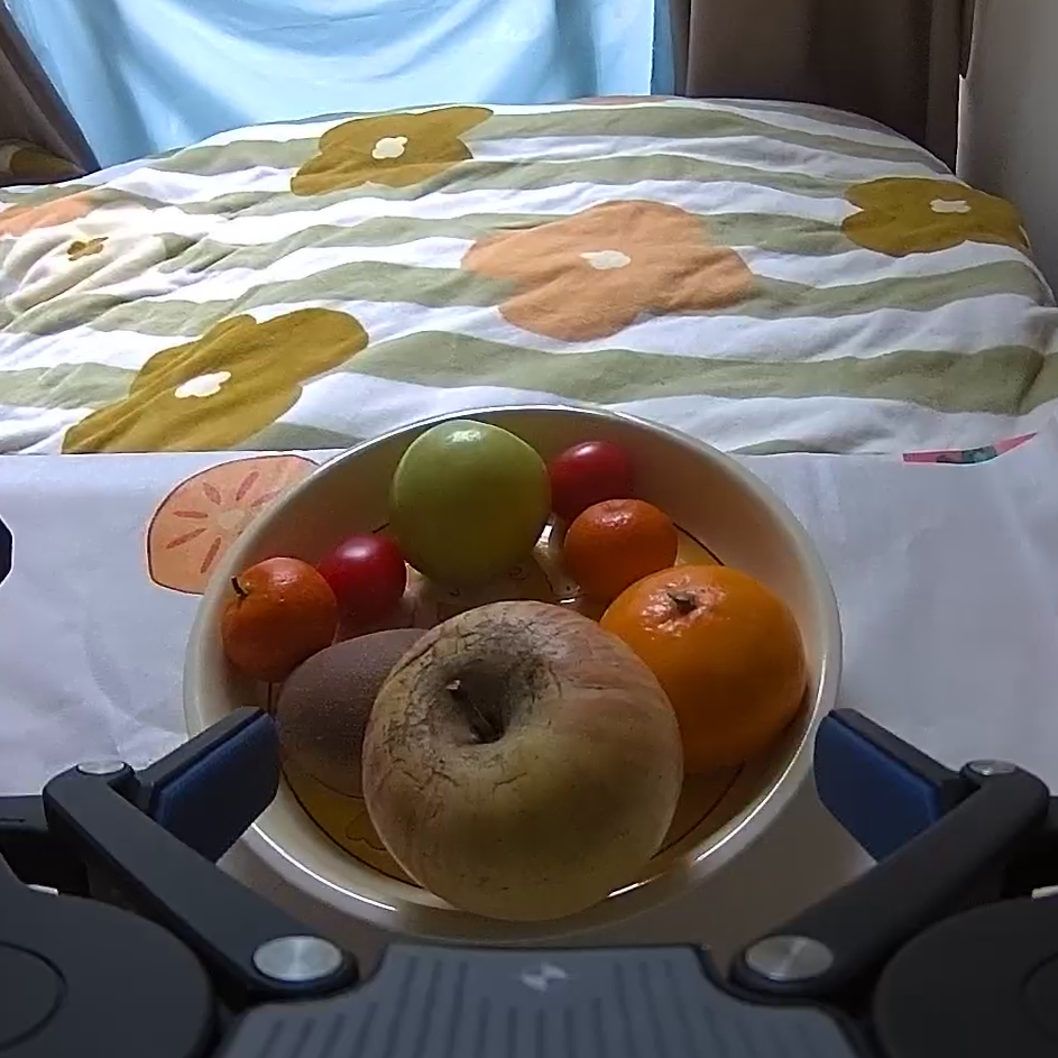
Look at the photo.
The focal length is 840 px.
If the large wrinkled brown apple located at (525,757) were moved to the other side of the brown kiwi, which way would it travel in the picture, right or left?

left

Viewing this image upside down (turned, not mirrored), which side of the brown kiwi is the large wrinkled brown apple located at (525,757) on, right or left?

left

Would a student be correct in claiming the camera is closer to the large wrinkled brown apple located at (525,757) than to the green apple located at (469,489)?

yes

